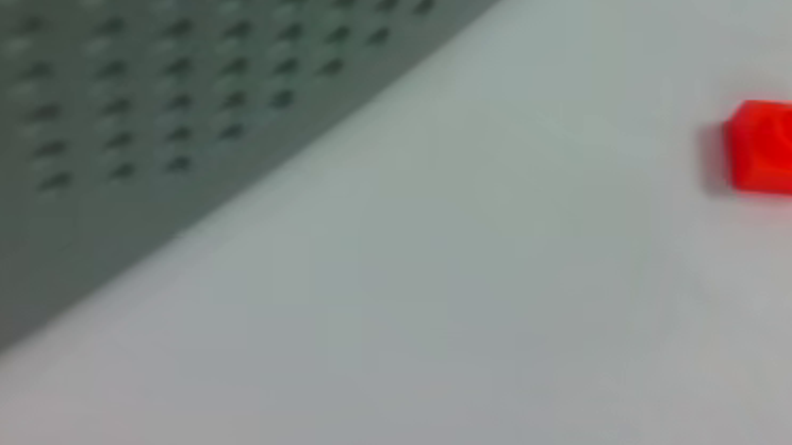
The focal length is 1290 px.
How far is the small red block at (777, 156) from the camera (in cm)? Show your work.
True span ≈ 1.7 cm
Endpoints: (775, 192), (781, 103)
Span in the image = √((781 - 775)² + (192 - 103)²) = 89 px
Distance = focal length × true span / span in the image = 1290 × 1.7 / 89 = 24.6 cm
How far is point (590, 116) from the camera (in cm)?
25.3
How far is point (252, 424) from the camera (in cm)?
21.8
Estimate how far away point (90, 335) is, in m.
0.223
